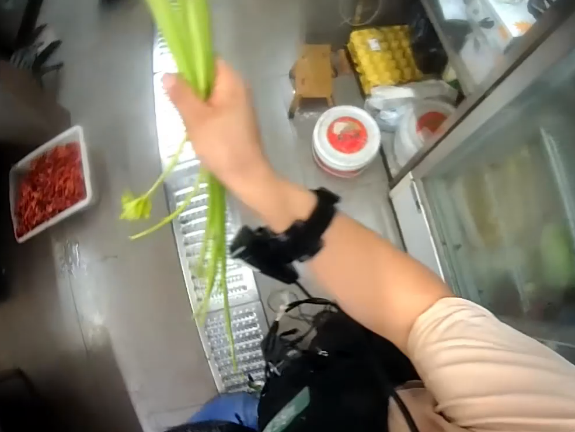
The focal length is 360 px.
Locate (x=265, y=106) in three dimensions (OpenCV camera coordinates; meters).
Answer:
(-0.115, -0.520, 1.675)

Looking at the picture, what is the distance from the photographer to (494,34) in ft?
1.67

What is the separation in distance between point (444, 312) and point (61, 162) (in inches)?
71.36

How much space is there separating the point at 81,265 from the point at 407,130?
1.58 meters

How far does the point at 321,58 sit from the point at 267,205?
1290 millimetres

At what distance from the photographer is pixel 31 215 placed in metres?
1.48

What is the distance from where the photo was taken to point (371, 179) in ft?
5.03

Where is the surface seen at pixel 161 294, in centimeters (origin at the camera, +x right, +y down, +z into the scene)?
(-55.9, 32.8, 147.5)

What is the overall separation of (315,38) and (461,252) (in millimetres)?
1023

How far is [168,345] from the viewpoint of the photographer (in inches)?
57.30

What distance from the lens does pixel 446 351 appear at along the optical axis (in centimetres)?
25.2

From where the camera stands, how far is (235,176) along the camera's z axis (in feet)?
0.91

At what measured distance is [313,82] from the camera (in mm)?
1383

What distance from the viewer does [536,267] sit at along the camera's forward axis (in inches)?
29.69

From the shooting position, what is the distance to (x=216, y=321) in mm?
1441

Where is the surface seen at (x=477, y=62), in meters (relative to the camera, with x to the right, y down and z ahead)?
(0.383, -0.332, 0.628)
